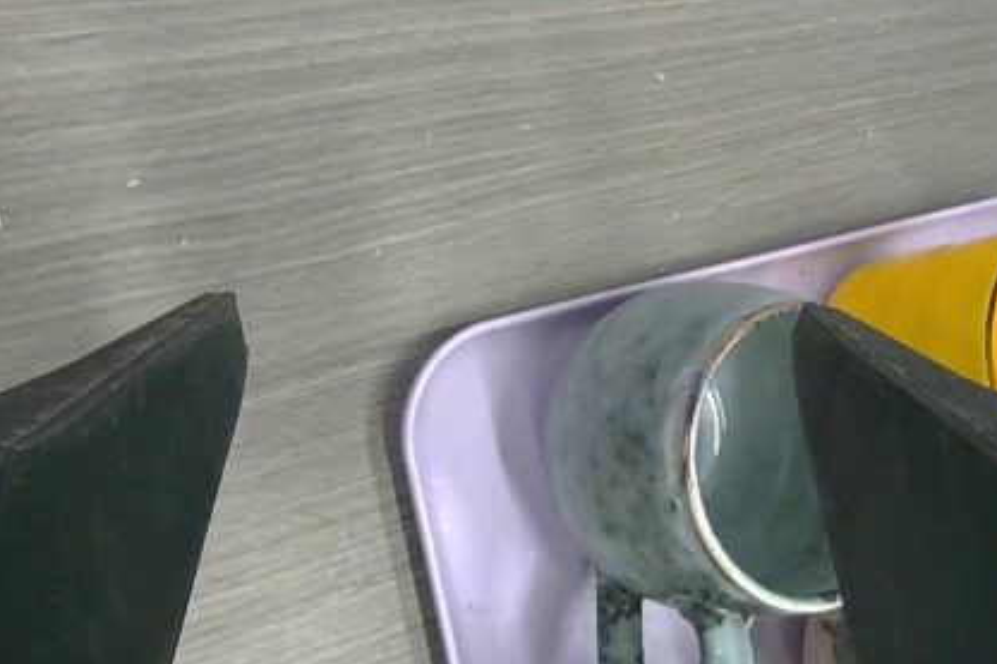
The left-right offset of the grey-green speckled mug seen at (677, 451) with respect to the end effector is 4cm right.
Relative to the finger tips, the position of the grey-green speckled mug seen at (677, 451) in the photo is lower.
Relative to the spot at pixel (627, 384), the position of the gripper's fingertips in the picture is higher.
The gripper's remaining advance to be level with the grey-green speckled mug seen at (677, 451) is 2cm.
